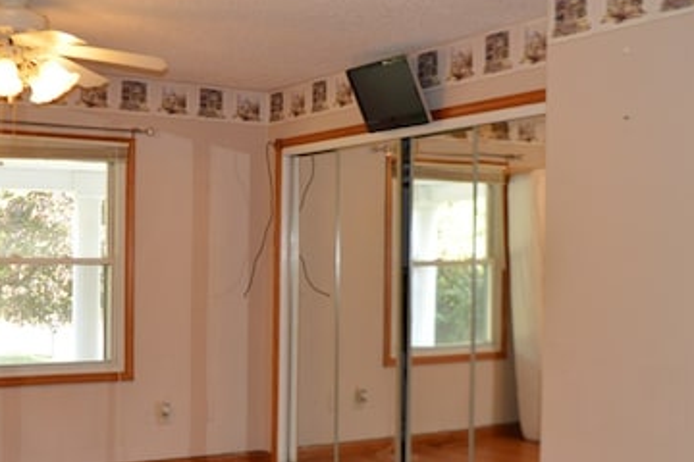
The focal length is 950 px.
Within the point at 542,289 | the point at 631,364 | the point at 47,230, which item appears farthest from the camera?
the point at 47,230

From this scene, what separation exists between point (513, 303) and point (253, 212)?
90.8 inches

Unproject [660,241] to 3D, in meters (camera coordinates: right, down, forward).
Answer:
(1.12, 0.04, 3.47)

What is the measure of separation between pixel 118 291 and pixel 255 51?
180 cm

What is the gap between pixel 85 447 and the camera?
18.6ft

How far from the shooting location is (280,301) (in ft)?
20.1

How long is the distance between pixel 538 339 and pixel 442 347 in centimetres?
68

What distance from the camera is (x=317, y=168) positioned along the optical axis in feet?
19.6

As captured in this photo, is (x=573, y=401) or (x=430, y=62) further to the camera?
(x=430, y=62)

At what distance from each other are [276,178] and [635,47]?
119 inches

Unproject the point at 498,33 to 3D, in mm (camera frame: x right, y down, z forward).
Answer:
(698, -912, 4509)

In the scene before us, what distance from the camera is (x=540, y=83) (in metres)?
4.27

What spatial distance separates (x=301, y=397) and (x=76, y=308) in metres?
1.53

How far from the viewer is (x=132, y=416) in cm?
581

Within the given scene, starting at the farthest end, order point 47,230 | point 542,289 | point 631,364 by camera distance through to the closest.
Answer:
point 47,230 > point 542,289 > point 631,364

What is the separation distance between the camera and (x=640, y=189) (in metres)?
3.53

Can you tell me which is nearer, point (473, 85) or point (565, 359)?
point (565, 359)

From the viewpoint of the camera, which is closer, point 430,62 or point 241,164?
point 430,62

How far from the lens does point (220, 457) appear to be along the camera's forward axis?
241 inches

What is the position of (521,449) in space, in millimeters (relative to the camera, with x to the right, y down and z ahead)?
(823, 1034, 4479)

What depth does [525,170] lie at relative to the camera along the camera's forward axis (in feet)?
14.5

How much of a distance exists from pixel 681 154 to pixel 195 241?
135 inches

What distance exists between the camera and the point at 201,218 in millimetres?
6093
